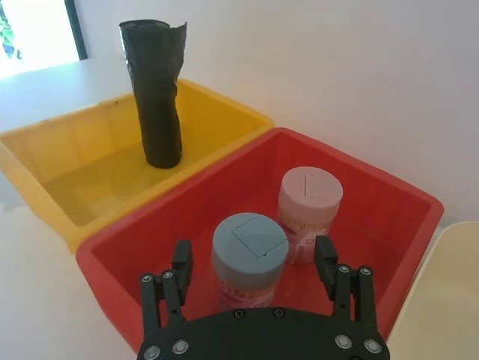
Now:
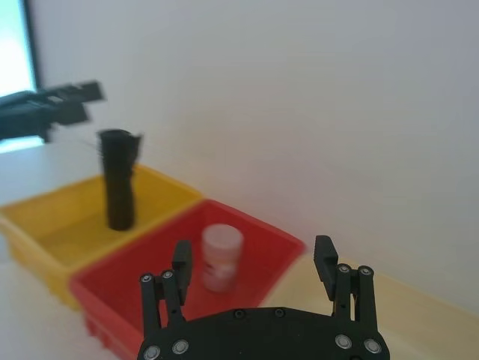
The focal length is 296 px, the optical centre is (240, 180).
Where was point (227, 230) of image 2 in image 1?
[318, 178]
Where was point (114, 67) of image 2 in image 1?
out of view
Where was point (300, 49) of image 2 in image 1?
out of view
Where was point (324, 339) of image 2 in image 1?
on the gripper
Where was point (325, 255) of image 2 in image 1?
on the gripper
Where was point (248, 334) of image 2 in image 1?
on the gripper
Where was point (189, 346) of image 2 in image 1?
on the gripper
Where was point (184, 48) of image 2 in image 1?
out of view
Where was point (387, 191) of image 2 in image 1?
out of view
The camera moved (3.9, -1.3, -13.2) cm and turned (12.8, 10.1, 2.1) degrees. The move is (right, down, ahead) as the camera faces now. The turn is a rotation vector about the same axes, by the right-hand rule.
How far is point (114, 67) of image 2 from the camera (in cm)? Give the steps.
In image 1: out of view, so can't triangulate
Estimated depth ~ 54.2 cm
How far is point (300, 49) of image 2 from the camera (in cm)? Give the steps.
In image 1: out of view, so can't triangulate
Estimated depth ~ 37.1 cm
